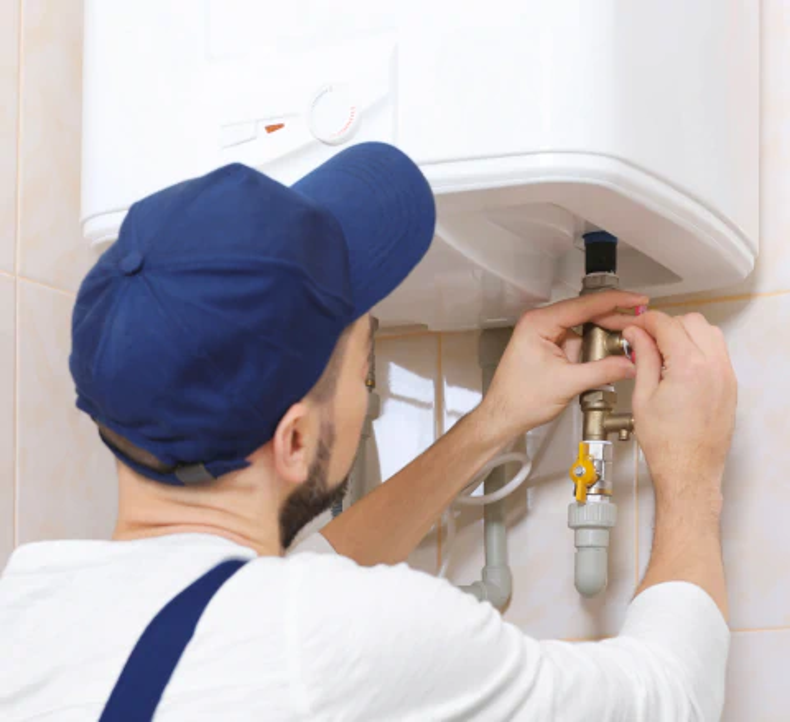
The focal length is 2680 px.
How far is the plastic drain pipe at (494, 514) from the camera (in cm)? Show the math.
Opposite edges: (487, 328), (487, 601)
Real size ≈ 26.1 cm
Size in pixels = 601 − 328 = 273 px
Depth = focal length × real size / size in pixels = 2680 × 26.1 / 273 = 256.2 cm
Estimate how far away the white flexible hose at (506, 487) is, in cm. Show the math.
Opposite edges: (560, 418), (437, 574)
Real size ≈ 18.9 cm
Size in pixels = √((560 − 437)² + (574 − 418)²) = 199 px
Depth = focal length × real size / size in pixels = 2680 × 18.9 / 199 = 254.5 cm
